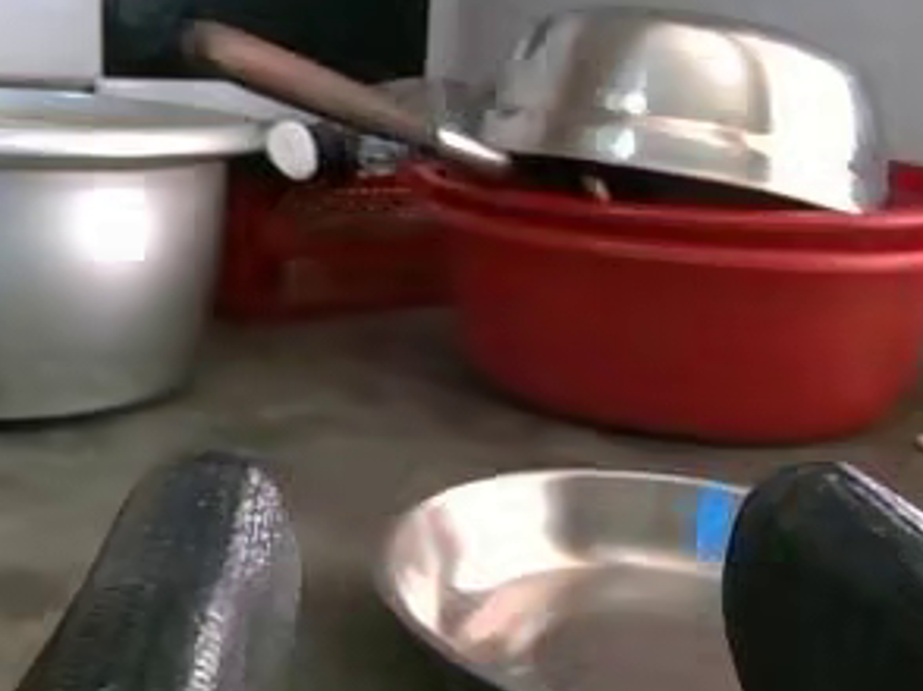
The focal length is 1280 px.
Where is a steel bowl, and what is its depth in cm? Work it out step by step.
Location: (629, 89)
Endpoints: (506, 66), (877, 132)
Span in the image = sqrt((877 - 506)^2 + (132 - 66)^2) = 377 px
Actual span: about 17.0 cm
Distance = focal length * actual span / span in the image = 1280 * 17.0 / 377 = 57.7 cm
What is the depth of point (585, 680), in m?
0.35
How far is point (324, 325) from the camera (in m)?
0.74
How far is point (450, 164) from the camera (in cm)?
52.6
